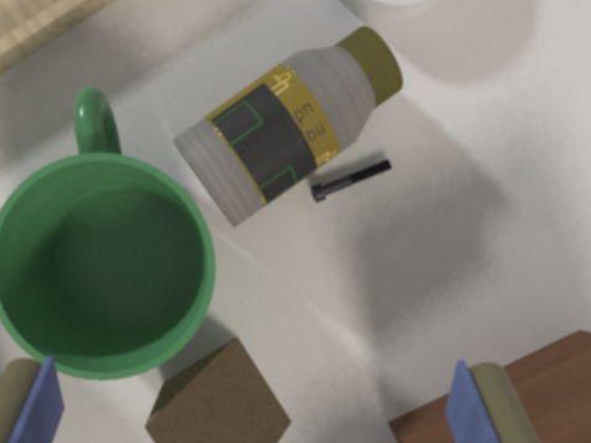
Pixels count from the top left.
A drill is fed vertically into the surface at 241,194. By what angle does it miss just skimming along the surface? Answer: 52°
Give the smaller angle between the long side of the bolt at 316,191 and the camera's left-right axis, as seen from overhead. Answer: 22°
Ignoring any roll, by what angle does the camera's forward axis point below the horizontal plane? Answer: 83°
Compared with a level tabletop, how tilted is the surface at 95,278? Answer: 0°
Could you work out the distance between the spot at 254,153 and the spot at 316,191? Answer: 5 cm
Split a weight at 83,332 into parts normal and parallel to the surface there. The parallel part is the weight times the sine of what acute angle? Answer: 84°
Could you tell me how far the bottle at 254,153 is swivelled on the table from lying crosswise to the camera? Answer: 35°
